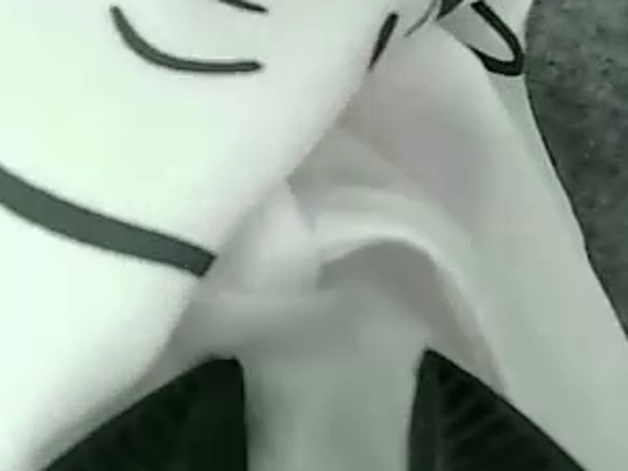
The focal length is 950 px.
Prompt: What's the difference between how far pixel 509,11 is and how far the white shirt at 49,131 is from the camera? Tell me briefly.
Response: Measured from the camera, pixel 509,11 sits behind the white shirt at 49,131 by 0.059m.

Prompt: Is pixel 137,57 nearer the camera than pixel 532,28 is? Write 1 for yes and 0 for no.
Response: 1

Prompt: Which of these two is further from the camera: pixel 381,123, pixel 576,28? Tell me briefly.
Response: Of pixel 381,123 and pixel 576,28, the more distant from the viewpoint is pixel 576,28.

Prompt: From where this photo was taken, how far away is pixel 542,108? Tell me briefly.
Response: The z-distance from the camera to pixel 542,108 is 0.195m.

Prompt: Could you check if pixel 561,162 is closer to the camera than 0.15m? Write 1 for yes and 0 for no.
Response: 0

Prompt: Tell me the distance between pixel 137,57 and the white shirt at 49,131. Tell me briefly.
Response: The actual distance between pixel 137,57 and the white shirt at 49,131 is close to 0.015m.

